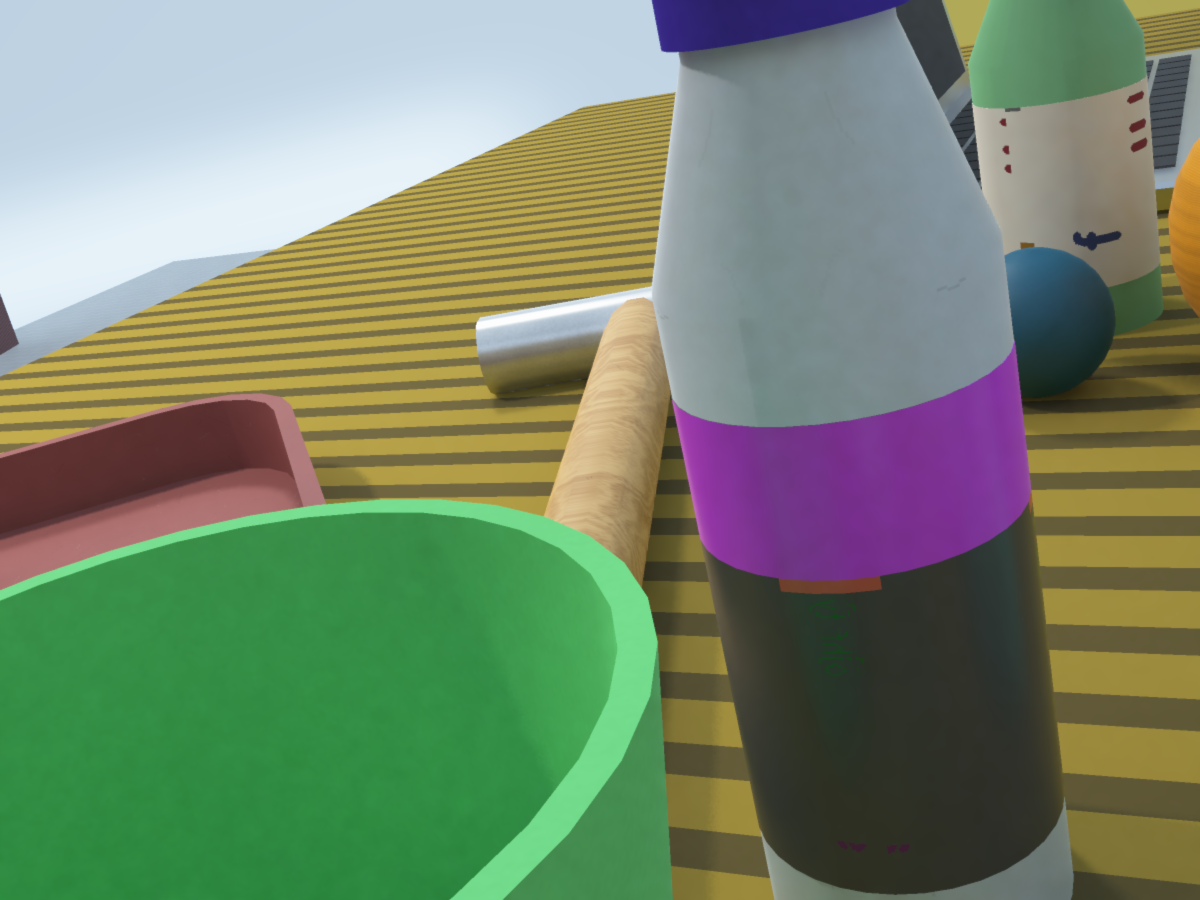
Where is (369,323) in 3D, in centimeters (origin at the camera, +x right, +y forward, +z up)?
(-10.3, 62.3, 5.7)

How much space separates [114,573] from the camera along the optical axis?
0.470ft

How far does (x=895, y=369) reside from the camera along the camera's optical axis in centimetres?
15.8

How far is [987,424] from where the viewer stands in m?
0.165

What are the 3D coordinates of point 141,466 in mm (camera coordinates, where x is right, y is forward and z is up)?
(-149, 451, -5)

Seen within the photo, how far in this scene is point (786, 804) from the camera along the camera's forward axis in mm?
188

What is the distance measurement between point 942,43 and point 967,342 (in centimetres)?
66.9

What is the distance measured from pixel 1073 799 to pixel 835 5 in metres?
0.132

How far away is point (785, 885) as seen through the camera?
0.197m

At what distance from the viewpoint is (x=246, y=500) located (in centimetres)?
42.4

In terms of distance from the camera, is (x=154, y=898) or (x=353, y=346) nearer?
(x=154, y=898)

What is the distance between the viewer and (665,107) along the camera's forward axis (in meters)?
1.110

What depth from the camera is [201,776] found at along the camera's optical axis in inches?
5.84

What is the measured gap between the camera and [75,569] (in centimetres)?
14.3

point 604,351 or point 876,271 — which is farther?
point 604,351

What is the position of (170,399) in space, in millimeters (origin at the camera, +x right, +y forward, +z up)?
(-177, 571, 21)

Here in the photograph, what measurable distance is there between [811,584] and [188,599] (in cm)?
7.3

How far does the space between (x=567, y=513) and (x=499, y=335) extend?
0.175m

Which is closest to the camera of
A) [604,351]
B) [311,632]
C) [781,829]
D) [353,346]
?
[311,632]

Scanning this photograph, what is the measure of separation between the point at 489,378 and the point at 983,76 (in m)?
0.184

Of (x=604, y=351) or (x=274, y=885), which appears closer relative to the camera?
(x=274, y=885)

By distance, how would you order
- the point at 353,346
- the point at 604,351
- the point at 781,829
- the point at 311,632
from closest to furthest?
the point at 311,632 → the point at 781,829 → the point at 604,351 → the point at 353,346

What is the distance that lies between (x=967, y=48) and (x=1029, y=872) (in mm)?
971
